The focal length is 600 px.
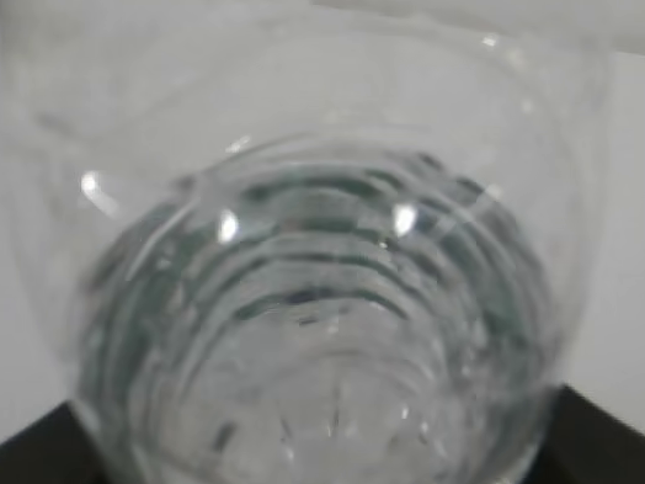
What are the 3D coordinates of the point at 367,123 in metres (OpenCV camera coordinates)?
(0.025, -0.066, 0.335)

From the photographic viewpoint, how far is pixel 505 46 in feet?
1.32

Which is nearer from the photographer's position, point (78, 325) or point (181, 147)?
point (78, 325)

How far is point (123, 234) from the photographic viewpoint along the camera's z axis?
0.849 ft

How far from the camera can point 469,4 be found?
417 millimetres

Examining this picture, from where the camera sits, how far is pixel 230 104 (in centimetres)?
34.9

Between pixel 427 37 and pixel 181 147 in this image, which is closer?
pixel 181 147

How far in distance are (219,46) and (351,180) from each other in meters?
0.17

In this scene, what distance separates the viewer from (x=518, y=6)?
16.03 inches

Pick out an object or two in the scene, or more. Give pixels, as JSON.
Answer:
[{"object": "ribbed bottle", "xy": [307, 272]}]

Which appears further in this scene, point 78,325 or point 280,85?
point 280,85

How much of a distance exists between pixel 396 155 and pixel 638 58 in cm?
18.7

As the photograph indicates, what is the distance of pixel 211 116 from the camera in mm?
340

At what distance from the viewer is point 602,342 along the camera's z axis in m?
0.22

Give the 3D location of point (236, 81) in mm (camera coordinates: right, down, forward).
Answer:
(-53, -99, 368)

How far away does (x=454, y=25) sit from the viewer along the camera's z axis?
0.42m

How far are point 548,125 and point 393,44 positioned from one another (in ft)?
0.41

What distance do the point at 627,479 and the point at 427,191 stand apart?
0.750 feet
